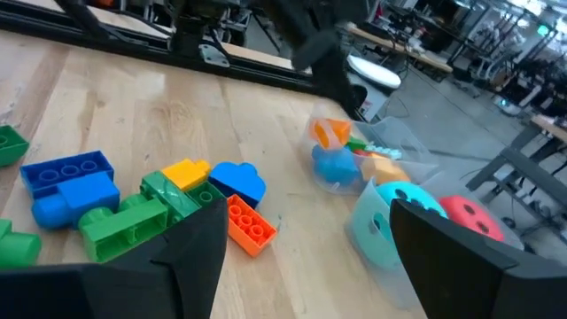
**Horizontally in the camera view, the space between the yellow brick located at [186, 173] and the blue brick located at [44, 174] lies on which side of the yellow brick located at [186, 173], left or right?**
left

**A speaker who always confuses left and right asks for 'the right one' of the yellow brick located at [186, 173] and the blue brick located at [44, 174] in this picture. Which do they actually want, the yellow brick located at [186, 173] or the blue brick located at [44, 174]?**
the blue brick

